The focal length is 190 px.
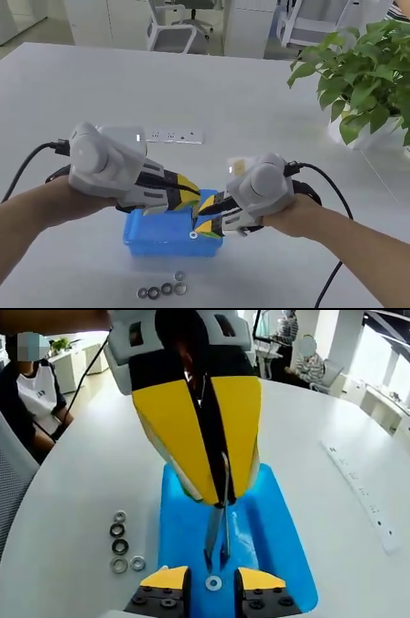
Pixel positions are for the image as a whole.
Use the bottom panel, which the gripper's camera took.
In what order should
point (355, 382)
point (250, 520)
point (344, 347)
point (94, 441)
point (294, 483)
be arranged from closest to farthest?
point (250, 520)
point (294, 483)
point (94, 441)
point (355, 382)
point (344, 347)

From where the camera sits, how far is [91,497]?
0.740 ft

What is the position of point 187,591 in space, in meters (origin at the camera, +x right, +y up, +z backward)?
(-0.010, -0.062, -0.081)

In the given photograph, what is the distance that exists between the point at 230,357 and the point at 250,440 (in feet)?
0.135

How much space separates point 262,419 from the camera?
1.416 ft

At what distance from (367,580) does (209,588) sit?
0.701 ft

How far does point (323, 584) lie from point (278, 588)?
14.8cm

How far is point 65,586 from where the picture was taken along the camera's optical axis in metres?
0.132

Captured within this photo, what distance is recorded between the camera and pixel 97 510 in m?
0.213

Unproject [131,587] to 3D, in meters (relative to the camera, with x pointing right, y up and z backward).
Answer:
(-0.073, -0.117, -0.149)

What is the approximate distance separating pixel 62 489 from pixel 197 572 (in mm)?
224

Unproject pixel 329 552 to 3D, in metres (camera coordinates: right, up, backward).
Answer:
(0.156, -0.108, -0.188)

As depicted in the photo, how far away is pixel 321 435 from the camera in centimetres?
42.0

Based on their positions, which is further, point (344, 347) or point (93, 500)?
point (344, 347)

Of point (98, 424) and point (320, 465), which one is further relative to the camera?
point (98, 424)

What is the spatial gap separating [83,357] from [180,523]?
3789 mm

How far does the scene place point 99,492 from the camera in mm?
235

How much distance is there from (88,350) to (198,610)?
4.309 m

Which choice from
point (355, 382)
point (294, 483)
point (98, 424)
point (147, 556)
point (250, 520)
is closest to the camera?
point (147, 556)

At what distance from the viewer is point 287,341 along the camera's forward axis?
1.645 m

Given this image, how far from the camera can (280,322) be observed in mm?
1501

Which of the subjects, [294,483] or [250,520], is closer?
[250,520]

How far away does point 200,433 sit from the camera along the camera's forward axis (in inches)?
2.53
